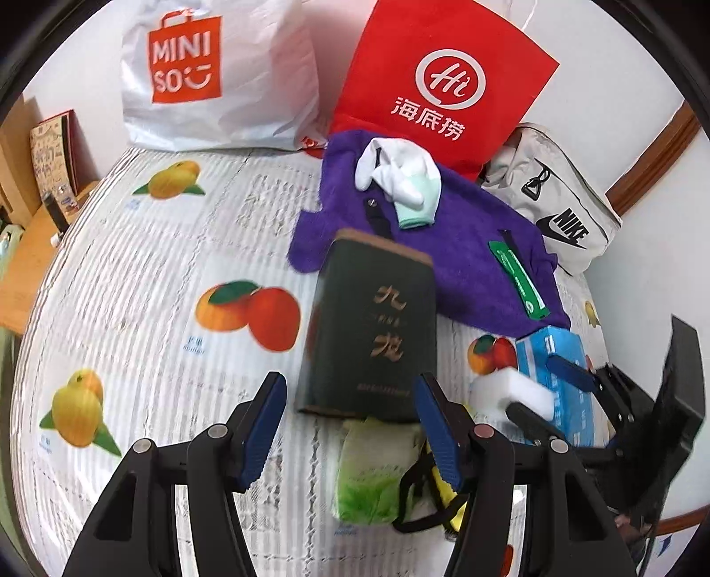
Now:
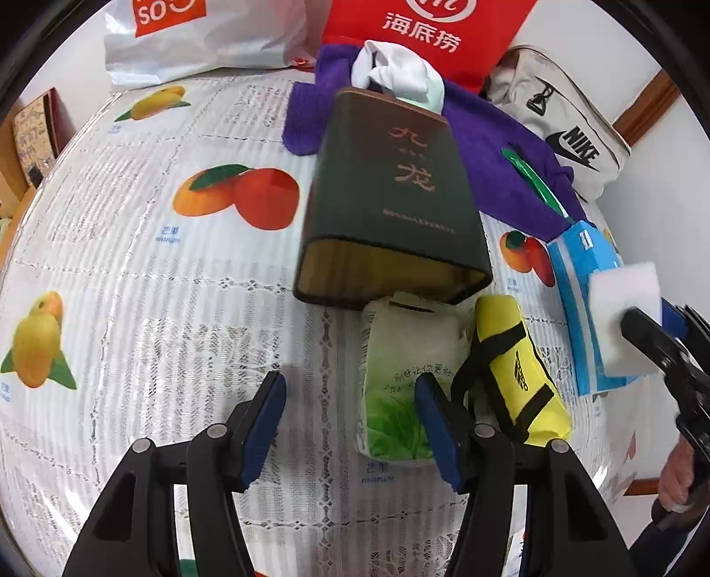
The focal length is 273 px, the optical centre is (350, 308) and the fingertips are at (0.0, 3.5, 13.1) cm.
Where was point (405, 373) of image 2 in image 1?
[370, 469]
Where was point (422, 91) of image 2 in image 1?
[418, 202]
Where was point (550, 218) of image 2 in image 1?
[520, 323]
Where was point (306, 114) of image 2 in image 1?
[309, 243]
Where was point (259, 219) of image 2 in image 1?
[267, 341]
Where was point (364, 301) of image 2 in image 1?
[345, 416]
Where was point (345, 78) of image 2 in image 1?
[349, 179]
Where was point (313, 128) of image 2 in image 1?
[314, 253]
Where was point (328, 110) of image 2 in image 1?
[328, 246]
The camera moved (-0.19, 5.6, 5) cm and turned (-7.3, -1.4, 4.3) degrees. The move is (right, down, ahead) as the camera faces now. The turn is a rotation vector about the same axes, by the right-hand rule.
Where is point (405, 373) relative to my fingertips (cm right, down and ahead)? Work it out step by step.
In image 1: (370, 469)
Lens distortion: too large to triangulate
Depth ~ 11.6 cm
Right of the camera ~ 2.4 cm
Down from the camera ~ 2.9 cm
Offset = (right, down, depth) - fingertips = (2.4, 2.9, 11.6) - (0.0, 3.5, 13.1) = (2.4, -0.6, -1.5) cm
Would the fingertips close on that exact spot? maybe
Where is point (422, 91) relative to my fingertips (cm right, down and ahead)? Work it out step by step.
In image 1: (418, 202)
Lens distortion: too large to triangulate
Depth ~ 18.4 cm
Right of the camera ~ 6.6 cm
Down from the camera ~ -19.8 cm
Offset = (right, down, depth) - fingertips = (6.6, -19.8, 18.4) - (0.0, 3.5, 13.1) = (6.6, -23.3, 5.3) cm
Would the fingertips close on that exact spot? no
